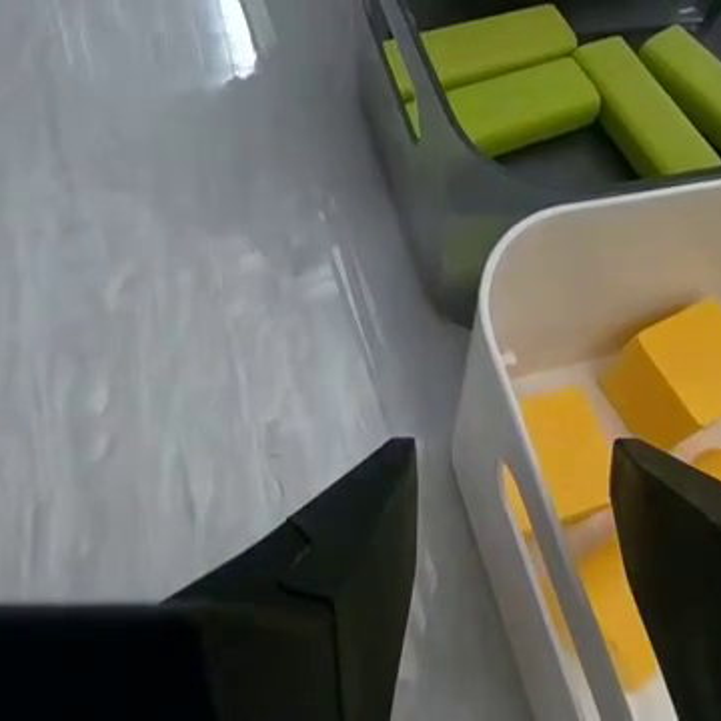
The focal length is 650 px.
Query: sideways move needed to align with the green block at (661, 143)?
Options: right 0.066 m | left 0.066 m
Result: right 0.066 m
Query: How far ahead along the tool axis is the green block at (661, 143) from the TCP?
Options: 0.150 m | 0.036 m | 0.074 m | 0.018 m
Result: 0.150 m
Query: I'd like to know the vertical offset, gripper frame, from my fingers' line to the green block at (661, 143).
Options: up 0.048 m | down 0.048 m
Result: up 0.048 m
